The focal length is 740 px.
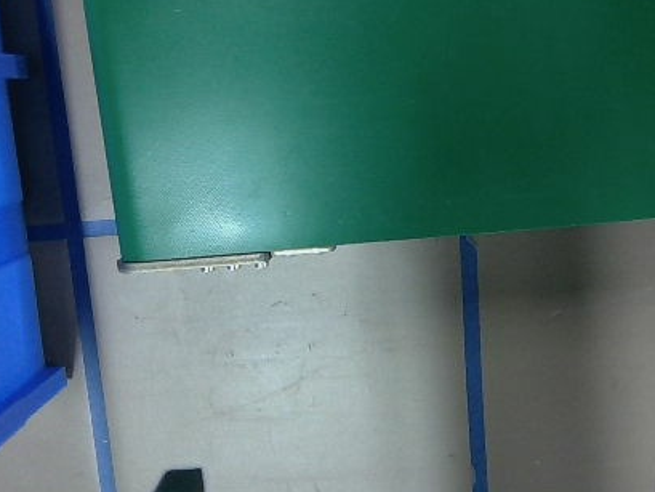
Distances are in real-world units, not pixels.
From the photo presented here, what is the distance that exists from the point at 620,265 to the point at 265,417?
241mm

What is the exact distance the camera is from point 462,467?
0.48m

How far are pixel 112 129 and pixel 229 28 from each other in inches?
3.10

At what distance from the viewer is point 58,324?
48.0 centimetres

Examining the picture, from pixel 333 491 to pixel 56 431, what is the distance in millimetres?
182

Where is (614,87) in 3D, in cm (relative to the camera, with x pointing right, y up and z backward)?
(14.1, 7.8, -35.5)

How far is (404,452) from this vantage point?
0.48 metres

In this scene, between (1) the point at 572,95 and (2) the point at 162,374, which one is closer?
(1) the point at 572,95

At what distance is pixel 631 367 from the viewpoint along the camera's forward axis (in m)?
0.45

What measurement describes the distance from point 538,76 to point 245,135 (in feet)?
0.49

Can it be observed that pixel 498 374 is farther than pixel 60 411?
No

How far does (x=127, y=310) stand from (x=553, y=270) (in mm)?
264

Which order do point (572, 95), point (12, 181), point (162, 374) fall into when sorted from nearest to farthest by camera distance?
point (572, 95) < point (12, 181) < point (162, 374)

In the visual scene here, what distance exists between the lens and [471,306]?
0.46 metres

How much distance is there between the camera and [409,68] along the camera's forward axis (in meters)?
0.36

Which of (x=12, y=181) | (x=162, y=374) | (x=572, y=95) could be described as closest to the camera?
(x=572, y=95)

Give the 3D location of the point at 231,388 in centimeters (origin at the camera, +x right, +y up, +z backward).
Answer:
(-6.0, -9.0, -47.9)

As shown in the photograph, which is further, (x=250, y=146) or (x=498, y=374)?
(x=498, y=374)

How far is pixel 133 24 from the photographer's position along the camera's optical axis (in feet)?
1.22

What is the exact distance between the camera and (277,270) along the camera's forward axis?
0.46 m

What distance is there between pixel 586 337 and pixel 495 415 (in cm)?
7.6

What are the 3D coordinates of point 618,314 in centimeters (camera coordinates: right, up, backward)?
(17.9, -4.3, -44.7)

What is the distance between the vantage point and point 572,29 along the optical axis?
1.155ft
